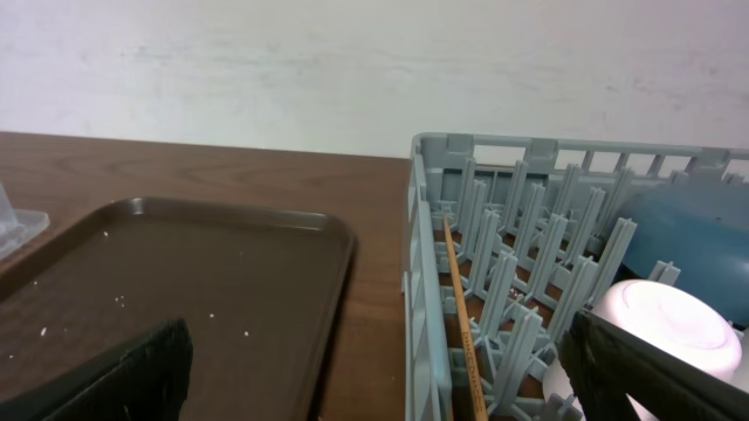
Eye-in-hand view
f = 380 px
i need the depth for the brown tray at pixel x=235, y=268
Round it. Write numbers in words. thirty-seven centimetres
Would you say the brown tray is left or right of the gripper? left
